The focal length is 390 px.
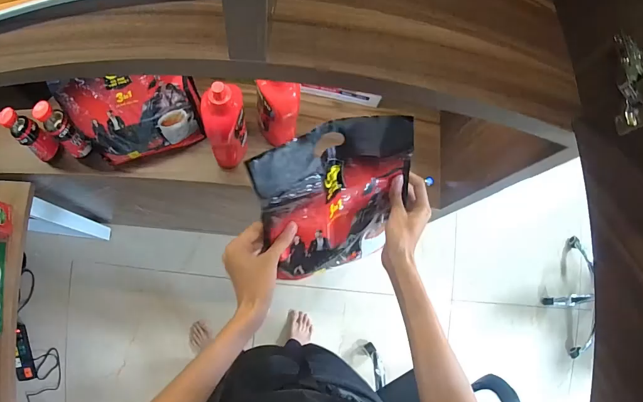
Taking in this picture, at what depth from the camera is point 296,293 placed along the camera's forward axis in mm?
1514

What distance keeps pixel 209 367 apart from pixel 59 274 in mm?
1324

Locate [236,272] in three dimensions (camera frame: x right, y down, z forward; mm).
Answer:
(-104, 87, 460)

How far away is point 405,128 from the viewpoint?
48.1 cm

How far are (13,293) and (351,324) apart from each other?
3.884 feet

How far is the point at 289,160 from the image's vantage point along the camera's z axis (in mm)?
458

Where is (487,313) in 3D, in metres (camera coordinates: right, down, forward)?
(0.756, 0.480, 1.566)

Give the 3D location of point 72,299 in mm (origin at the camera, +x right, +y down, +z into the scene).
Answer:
(-1029, 371, 1309)

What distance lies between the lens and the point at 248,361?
0.630 m

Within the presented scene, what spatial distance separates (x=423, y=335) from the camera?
17.37 inches

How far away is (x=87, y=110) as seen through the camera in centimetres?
57.0

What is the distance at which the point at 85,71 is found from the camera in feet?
1.066

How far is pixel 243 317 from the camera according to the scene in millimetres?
436

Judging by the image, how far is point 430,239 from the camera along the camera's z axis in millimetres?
1540

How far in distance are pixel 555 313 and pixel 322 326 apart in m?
1.164

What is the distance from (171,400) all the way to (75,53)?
38.7 centimetres
